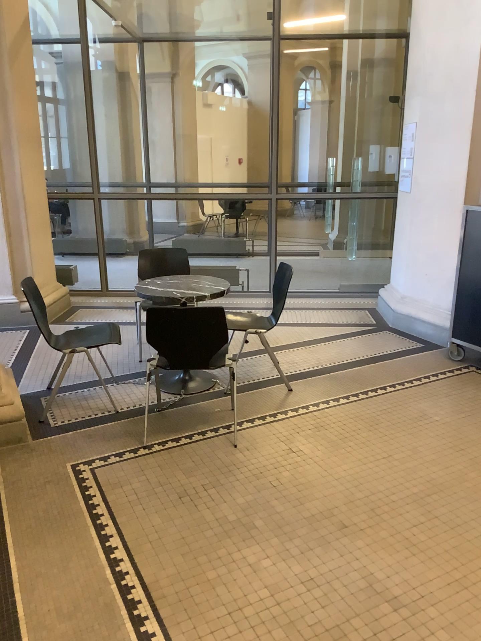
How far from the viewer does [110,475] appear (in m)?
2.67

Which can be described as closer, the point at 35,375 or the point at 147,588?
the point at 147,588

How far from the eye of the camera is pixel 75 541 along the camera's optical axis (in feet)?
7.25

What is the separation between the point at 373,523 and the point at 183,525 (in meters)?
0.82

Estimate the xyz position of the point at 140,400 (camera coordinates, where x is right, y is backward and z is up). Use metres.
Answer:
(-0.65, -3.49, -0.57)

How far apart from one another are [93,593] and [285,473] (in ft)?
3.57

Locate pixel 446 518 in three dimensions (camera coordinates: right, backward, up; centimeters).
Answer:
(90, -233, -90)

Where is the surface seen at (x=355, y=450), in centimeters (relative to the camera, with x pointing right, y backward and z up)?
(63, -289, -74)

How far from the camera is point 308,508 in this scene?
2414mm

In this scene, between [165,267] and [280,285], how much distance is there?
48.6 inches

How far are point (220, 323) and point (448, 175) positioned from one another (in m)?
2.64

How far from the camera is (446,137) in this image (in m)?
4.29

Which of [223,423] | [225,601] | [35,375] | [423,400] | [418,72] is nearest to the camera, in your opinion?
[225,601]

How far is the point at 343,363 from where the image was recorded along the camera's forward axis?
4.10 metres

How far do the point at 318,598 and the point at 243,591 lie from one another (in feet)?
0.90

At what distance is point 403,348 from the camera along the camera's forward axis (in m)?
4.42

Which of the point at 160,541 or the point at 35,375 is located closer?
the point at 160,541

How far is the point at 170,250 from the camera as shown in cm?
453

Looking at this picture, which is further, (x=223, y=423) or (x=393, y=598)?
(x=223, y=423)

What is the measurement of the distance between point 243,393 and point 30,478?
4.80ft

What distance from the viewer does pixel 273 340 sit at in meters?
4.60

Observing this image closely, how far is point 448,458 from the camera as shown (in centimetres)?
279

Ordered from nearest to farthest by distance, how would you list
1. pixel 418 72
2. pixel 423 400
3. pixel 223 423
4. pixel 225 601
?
pixel 225 601 < pixel 223 423 < pixel 423 400 < pixel 418 72
